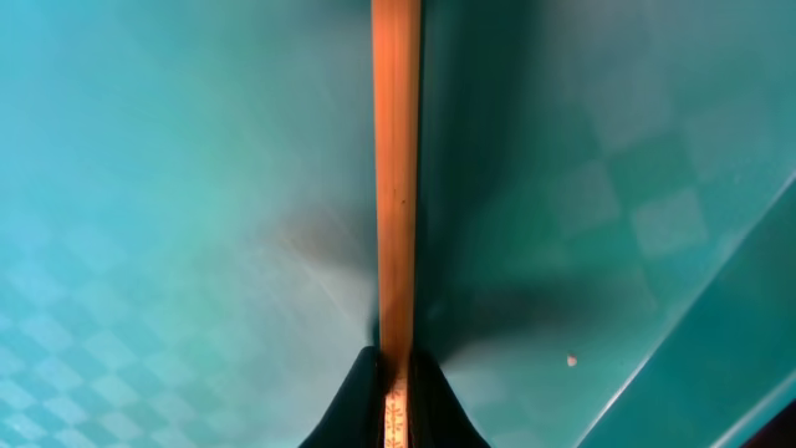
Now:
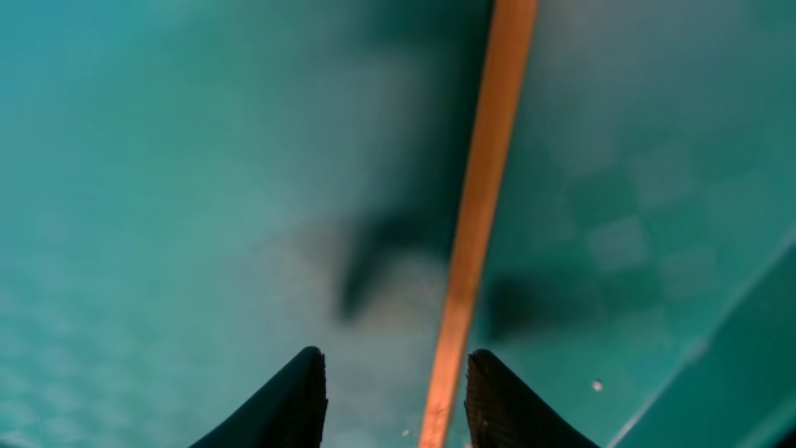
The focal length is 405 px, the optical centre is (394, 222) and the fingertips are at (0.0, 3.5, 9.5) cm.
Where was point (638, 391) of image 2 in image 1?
[620, 361]
